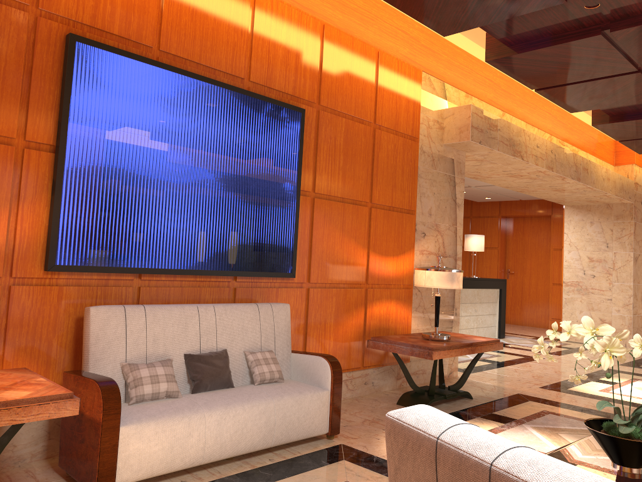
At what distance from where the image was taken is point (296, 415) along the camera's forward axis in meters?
3.73

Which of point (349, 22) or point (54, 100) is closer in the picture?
point (54, 100)

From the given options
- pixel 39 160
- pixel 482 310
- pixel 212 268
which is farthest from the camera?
pixel 482 310

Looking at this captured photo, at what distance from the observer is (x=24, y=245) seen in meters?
3.24

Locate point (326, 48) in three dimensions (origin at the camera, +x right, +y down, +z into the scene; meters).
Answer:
(0.05, -1.56, 5.09)

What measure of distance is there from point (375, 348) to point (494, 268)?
961cm

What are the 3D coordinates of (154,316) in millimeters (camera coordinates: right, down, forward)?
(-1060, 622, 3537)

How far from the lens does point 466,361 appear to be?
25.7ft

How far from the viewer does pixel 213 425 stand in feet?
10.7

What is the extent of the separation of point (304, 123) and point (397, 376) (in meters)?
2.86

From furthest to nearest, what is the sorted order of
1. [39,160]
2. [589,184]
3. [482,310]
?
[482,310]
[589,184]
[39,160]

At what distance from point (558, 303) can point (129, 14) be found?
11729 mm

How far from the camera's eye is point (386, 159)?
5695 mm

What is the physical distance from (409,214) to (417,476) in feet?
16.3

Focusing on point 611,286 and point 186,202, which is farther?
point 611,286

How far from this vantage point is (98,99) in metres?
3.52

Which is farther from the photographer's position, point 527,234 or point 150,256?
point 527,234

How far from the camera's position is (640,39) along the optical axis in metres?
4.66

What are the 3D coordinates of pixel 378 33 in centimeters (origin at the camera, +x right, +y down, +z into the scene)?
(59, -189, 568)

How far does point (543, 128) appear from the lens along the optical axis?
8.53 meters

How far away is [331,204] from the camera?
16.7 ft

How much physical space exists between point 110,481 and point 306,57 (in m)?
3.58

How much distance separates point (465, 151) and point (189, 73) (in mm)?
3979
